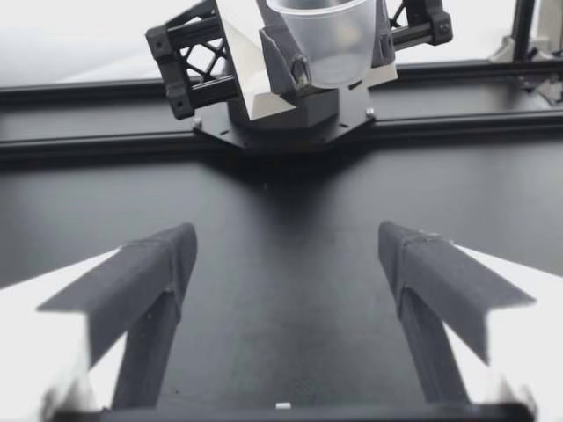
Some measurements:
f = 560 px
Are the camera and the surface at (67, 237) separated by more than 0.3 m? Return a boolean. True
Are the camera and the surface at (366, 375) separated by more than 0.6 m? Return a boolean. False
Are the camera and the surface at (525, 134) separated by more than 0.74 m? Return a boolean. False
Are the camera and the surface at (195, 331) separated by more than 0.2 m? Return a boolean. True
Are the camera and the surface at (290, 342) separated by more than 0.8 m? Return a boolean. False
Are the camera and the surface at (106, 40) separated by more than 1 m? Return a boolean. False
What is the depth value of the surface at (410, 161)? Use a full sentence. Looking through the camera, the surface at (410, 161) is about 0.558 m away.
